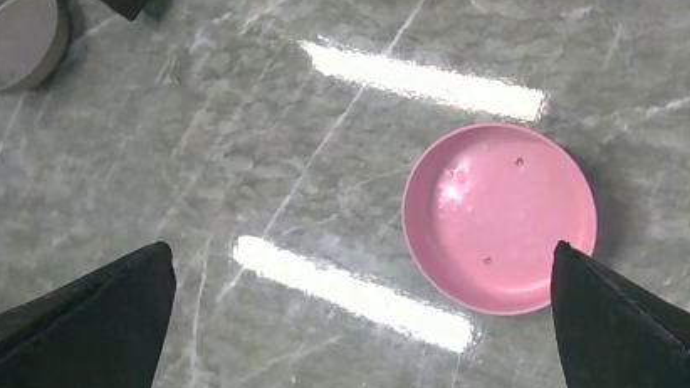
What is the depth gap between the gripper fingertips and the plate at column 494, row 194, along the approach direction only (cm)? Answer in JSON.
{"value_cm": 16.5}

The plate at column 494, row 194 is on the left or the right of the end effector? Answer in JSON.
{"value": "right"}

